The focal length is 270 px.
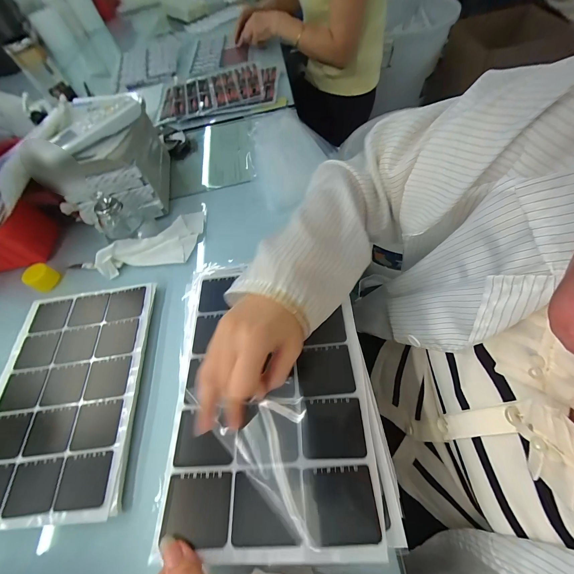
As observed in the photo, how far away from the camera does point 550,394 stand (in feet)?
0.597

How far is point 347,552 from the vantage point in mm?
195

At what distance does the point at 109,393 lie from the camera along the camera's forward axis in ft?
1.072

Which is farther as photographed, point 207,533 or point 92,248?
point 92,248

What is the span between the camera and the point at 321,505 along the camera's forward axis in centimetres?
21.3

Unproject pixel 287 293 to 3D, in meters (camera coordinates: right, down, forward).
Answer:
(0.001, 0.006, 0.225)

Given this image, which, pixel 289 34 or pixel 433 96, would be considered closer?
pixel 289 34

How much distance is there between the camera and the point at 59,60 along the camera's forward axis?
51.12 inches

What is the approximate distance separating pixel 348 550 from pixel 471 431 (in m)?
0.139

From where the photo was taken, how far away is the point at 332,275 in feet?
0.856

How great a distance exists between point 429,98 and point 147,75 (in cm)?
120.4

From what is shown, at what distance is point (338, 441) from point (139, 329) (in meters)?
0.288

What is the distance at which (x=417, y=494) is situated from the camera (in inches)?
13.14

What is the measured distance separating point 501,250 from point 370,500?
224 millimetres

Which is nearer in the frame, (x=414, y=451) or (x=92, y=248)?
(x=414, y=451)

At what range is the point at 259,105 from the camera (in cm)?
61.5

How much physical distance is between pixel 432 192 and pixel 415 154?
0.147ft

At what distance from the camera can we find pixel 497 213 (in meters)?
0.206

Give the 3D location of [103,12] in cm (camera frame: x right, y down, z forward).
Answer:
(-92.9, -138.6, 134.8)

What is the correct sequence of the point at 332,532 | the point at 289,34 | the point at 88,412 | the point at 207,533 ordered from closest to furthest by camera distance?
the point at 332,532, the point at 207,533, the point at 88,412, the point at 289,34

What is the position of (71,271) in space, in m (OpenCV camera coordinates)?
(-0.369, -0.026, 0.456)

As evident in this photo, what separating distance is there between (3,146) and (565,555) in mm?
964

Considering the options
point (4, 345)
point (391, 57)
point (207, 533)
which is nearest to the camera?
point (207, 533)
